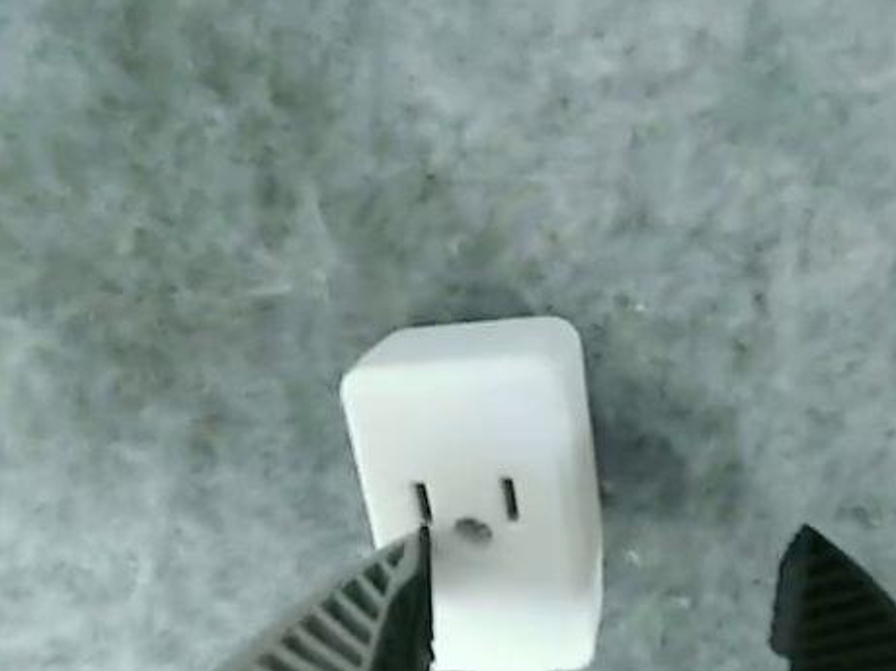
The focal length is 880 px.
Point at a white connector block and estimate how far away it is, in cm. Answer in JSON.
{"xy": [465, 412], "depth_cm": 11.8}
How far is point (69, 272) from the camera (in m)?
0.126
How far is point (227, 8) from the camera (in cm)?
11.1
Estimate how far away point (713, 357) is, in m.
0.127
